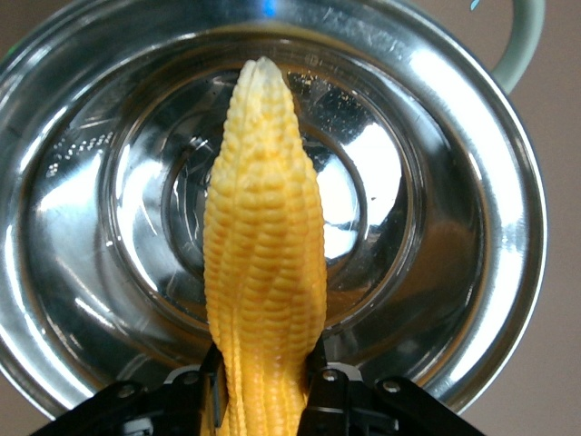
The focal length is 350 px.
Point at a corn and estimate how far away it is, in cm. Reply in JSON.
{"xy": [263, 254], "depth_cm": 11.3}
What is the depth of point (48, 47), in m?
0.11
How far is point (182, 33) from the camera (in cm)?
11.4
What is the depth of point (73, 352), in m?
0.17
